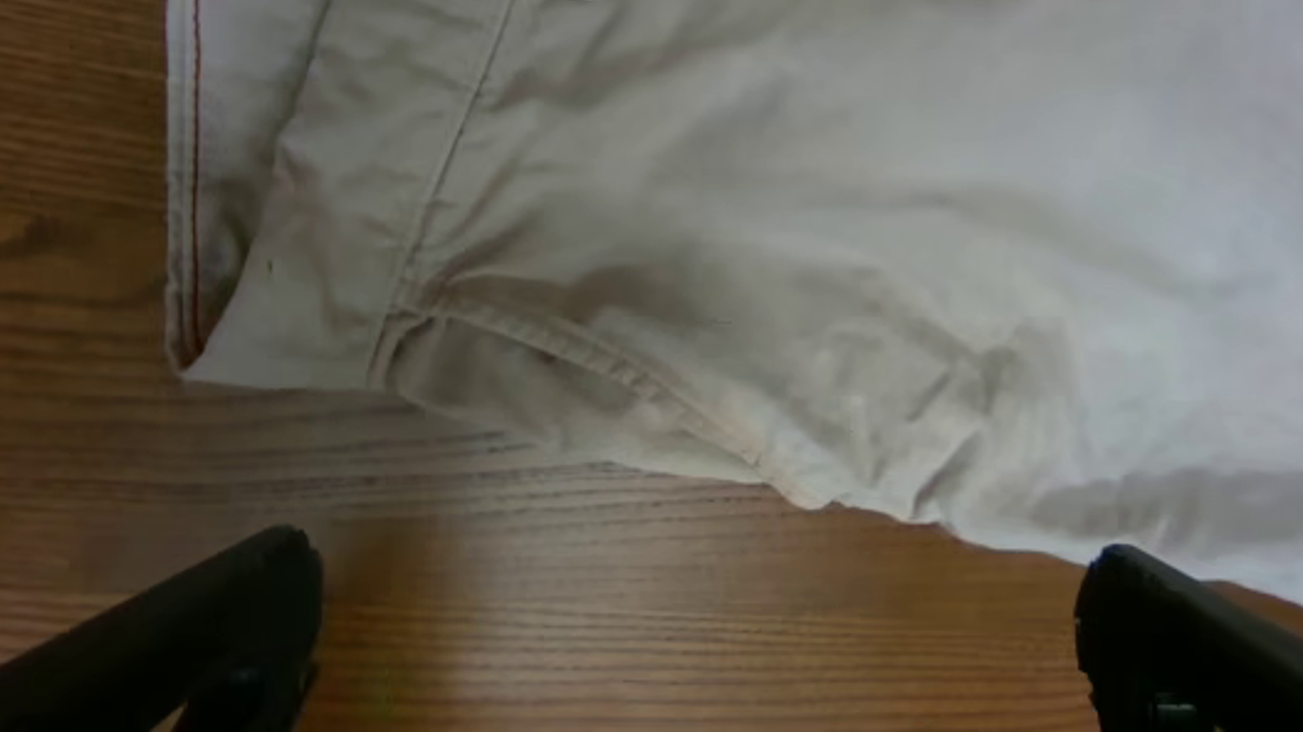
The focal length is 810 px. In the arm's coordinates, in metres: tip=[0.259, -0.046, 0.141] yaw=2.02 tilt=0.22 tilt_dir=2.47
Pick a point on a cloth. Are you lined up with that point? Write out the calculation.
Cloth: at (891, 176)
Where the gripper would land: (606, 237)
Error right in the image ≈ 0.081 m
Error up in the image ≈ 0.015 m
Image right, in the arm's axes = (cos(yaw), sin(yaw)) = (cos(2.02), sin(2.02)) = (-0.434, 0.901)
Image up, in the arm's axes = (-sin(yaw), cos(yaw)) = (-0.901, -0.434)
Move = error right · image right + error up · image up = 0.081 · (-0.434, 0.901) + 0.015 · (-0.901, -0.434) = (-0.049, 0.066) m
Goal = tip + move = (0.259, -0.046) + (-0.049, 0.066) = (0.210, 0.020) m
Distance to move = √((-0.049)² + 0.066²) = 0.082 m
Lined up (within 0.02 m)? 0.082 ≥ 0.02, so no
